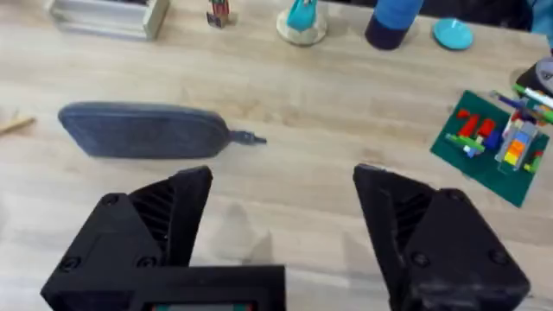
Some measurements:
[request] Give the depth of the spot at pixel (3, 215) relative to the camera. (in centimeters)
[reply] Approx. 44.3 centimeters.
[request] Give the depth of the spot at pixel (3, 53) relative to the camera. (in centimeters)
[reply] Approx. 55.5 centimeters.
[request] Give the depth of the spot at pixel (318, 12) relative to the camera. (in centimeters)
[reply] Approx. 64.5 centimeters.
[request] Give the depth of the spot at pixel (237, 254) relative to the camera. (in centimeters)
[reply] Approx. 44.4 centimeters.
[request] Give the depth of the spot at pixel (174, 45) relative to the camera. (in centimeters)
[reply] Approx. 58.9 centimeters.
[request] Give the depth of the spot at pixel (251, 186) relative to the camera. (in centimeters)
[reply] Approx. 48.6 centimeters.
